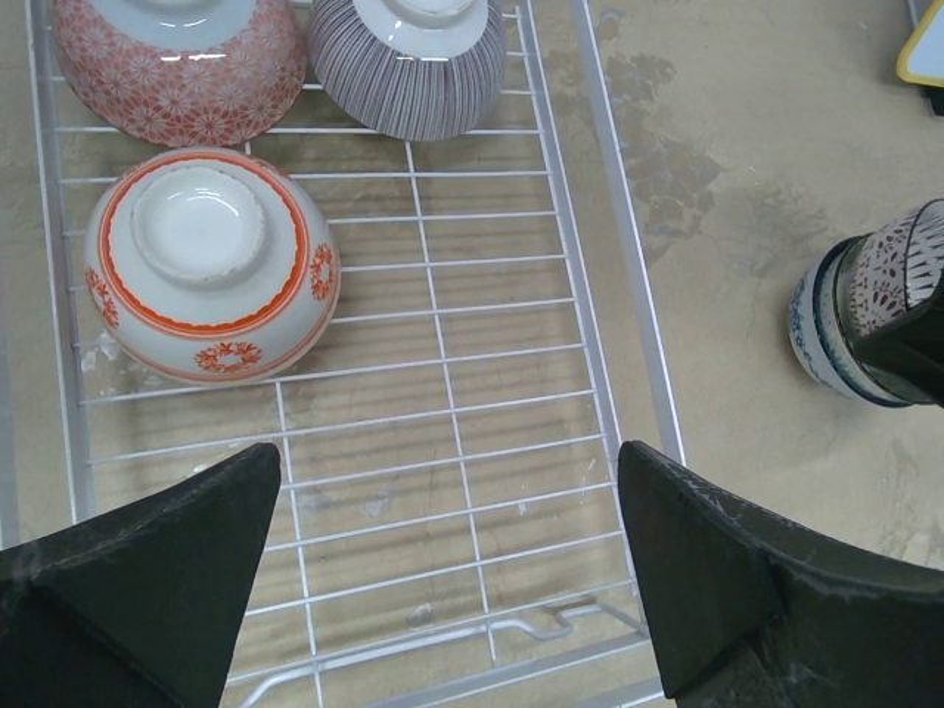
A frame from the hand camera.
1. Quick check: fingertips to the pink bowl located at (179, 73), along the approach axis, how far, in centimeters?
The pink bowl located at (179, 73) is 18.0 centimeters ahead.
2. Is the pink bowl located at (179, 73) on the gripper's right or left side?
Going by the photo, left.
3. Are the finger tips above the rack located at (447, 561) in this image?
Yes.
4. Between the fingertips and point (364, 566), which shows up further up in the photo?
The fingertips are further up in the photo.
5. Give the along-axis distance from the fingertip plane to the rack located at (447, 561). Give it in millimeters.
Looks like 56 millimeters.
